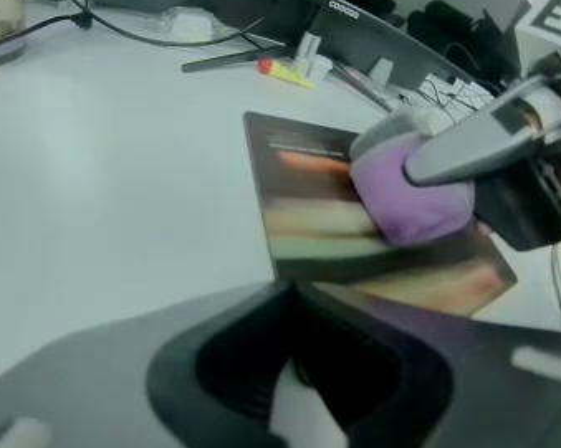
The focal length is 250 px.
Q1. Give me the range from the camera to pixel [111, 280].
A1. 3.9 inches.

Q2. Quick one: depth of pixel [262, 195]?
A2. 6.1 inches.

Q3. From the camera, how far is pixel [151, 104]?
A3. 6.6 inches.

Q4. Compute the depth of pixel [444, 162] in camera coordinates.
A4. 5.0 inches.

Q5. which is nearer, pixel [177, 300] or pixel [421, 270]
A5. Pixel [177, 300].

